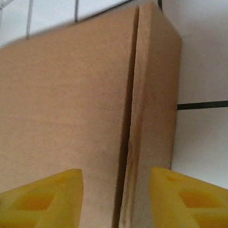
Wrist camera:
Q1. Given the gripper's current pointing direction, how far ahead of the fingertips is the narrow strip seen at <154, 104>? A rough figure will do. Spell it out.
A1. Four centimetres.

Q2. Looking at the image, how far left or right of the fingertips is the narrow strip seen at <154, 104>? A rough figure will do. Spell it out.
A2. Right by two centimetres.

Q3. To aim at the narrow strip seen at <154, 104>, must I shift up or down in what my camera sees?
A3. Up.

